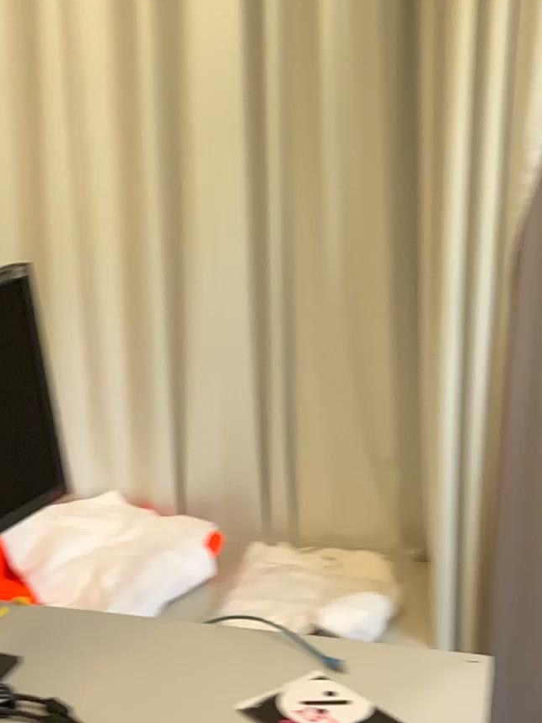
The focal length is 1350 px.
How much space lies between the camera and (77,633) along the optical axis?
1.98 metres

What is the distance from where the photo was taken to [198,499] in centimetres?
240

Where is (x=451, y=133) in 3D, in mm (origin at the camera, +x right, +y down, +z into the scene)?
(255, -323, 1895)

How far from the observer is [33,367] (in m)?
2.03

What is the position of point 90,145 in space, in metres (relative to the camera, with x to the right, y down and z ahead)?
(-0.30, -0.35, 2.19)

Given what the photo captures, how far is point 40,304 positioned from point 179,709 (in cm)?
83

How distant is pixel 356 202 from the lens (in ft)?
6.99

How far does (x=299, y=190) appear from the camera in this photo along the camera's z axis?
213 centimetres

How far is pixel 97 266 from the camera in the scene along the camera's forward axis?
7.49 ft

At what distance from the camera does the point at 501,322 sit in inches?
75.6

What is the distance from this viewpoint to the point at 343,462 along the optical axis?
7.61 ft

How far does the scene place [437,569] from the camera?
6.77ft

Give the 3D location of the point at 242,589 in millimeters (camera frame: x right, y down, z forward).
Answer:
(-47, 368, 2224)
